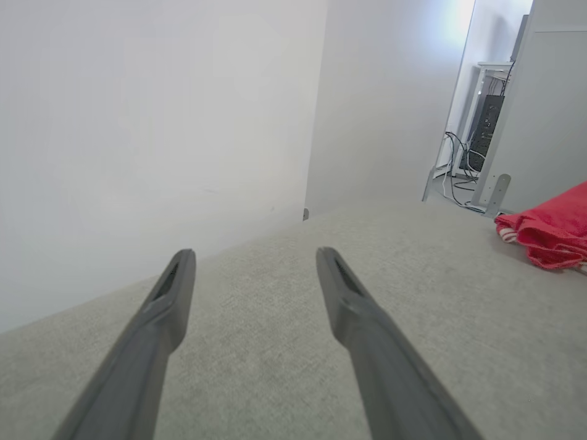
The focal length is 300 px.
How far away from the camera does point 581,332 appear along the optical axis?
0.241 m

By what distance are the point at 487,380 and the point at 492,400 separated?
0.014m

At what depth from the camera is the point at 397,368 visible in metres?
0.069

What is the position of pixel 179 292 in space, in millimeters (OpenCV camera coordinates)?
(-30, 19, 80)

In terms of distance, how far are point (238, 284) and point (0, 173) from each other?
0.893 feet

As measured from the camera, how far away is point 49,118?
0.290 m

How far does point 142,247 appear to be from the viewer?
0.423 m

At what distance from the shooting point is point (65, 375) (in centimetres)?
16.6

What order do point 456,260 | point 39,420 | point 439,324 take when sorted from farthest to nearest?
point 456,260, point 439,324, point 39,420

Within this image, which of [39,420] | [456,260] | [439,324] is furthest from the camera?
[456,260]

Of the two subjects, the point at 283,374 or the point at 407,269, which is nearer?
the point at 283,374

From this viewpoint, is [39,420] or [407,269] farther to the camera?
[407,269]

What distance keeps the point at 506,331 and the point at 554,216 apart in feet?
0.808

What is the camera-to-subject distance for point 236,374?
0.176 m

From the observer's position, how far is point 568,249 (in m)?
0.345

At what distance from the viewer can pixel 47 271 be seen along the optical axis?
1.105 ft

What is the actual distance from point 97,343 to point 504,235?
426mm

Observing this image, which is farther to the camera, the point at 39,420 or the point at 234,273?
the point at 234,273

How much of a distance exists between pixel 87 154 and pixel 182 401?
12.01 inches

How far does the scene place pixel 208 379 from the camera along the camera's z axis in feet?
0.563

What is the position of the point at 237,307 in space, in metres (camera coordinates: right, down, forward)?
(-0.042, 0.066, 0.231)

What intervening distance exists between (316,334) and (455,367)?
0.279ft

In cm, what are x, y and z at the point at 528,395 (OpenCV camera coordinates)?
(13.3, 10.0, 18.6)
